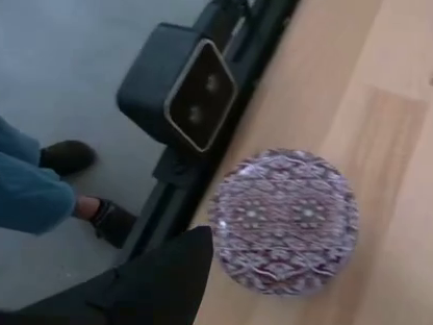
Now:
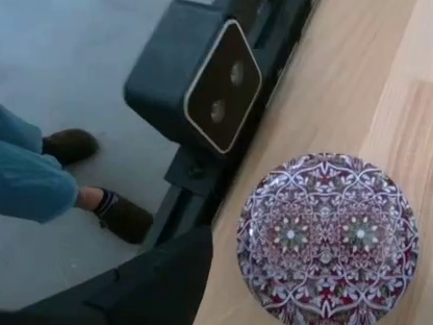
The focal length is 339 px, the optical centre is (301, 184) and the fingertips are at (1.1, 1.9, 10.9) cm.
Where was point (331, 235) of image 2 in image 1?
[285, 214]
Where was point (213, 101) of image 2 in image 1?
[192, 106]
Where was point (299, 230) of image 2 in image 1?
[258, 210]
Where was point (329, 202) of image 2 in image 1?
[283, 187]
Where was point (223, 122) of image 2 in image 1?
[201, 124]
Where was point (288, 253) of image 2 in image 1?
[249, 229]
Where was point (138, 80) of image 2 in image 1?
[128, 90]
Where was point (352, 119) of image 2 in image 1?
[315, 122]
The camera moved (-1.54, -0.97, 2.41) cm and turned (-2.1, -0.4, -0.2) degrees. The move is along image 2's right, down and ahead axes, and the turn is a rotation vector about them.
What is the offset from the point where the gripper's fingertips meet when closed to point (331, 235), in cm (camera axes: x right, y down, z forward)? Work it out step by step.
Match in image 1: (285, 214)
Lens distortion: small
With the camera's turn undone = (285, 214) rotated by (2.1, 0.4, 0.2) degrees = (287, 201)
Shift in x = 287 - 331 = -44 px
Pixels from centre = 287 - 301 = -14 px
Depth = (focal length * move right - pixels from centre * move ahead) / shift = (339 * (-1.54) - (-14) * 2.41) / (-44) = (-522.06 - (-33.74)) / (-44) = -488.32 / (-44) = 11.1 cm
Right of the camera = (x - centre x) * depth / focal length = (331 - 301) * 11.1 / 339 = 1.0 cm
Down from the camera = (y - centre y) * depth / focal length = (235 - 184) * 11.1 / 339 = 1.7 cm
From the fingertips = (right, down, depth) - fingertips = (1.0, 1.7, 11.1) - (1.1, 1.9, 10.9) = (-0.1, -0.2, 0.2) cm
Would the fingertips close on that exact spot? yes
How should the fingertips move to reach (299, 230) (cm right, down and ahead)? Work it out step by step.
Match in image 1: (258, 210)
Lens distortion: small
With the camera's turn undone = (258, 210) rotated by (2.1, 0.4, 0.2) degrees = (260, 197)
Shift in x = 260 - 299 = -39 px
Pixels from centre = 260 - 301 = -41 px
Depth = (focal length * move right - pixels from centre * move ahead) / shift = (339 * (-1.54) - (-41) * 2.41) / (-39) = (-522.06 - (-98.81)) / (-39) = -423.25 / (-39) = 10.9 cm
Right of the camera = (x - centre x) * depth / focal length = (299 - 301) * 10.9 / 339 = -0.1 cm
Down from the camera = (y - centre y) * depth / focal length = (230 - 184) * 10.9 / 339 = 1.5 cm
From the fingertips = (right, down, depth) - fingertips = (-0.1, 1.5, 10.9) - (1.1, 1.9, 10.9) = (-1.2, -0.4, 0.0) cm
Would the fingertips close on that exact spot? yes
